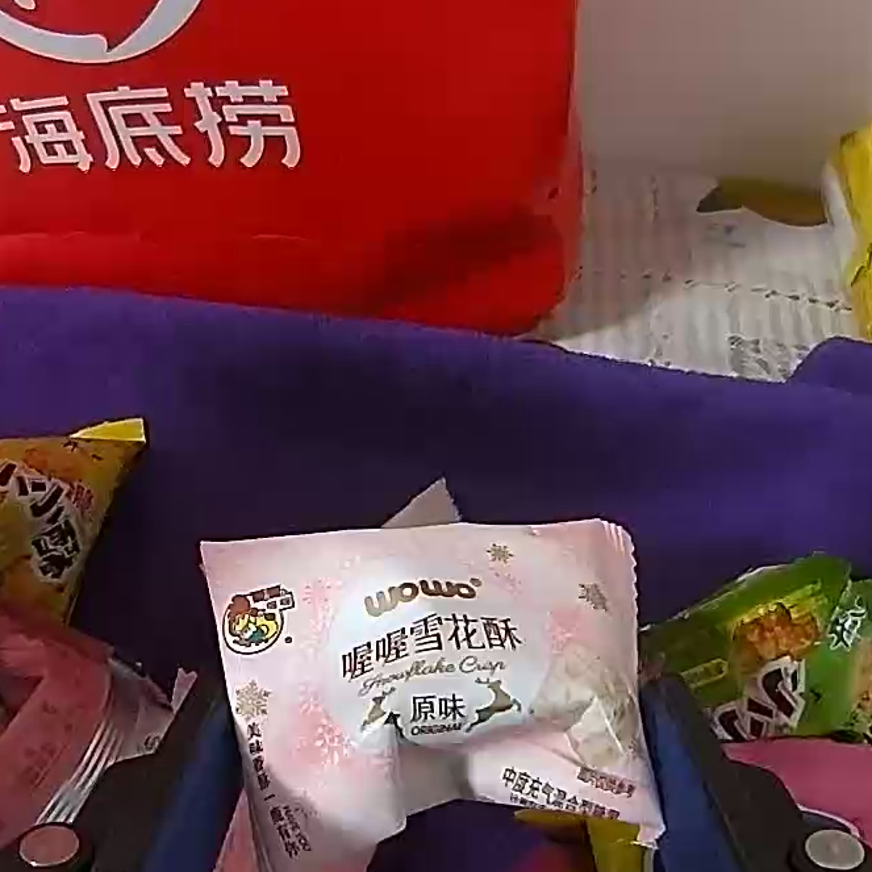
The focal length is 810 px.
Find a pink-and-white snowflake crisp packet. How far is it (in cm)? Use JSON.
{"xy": [400, 671], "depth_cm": 10.1}
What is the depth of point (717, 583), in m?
0.198
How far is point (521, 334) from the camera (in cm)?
25.8
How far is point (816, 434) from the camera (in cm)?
19.4
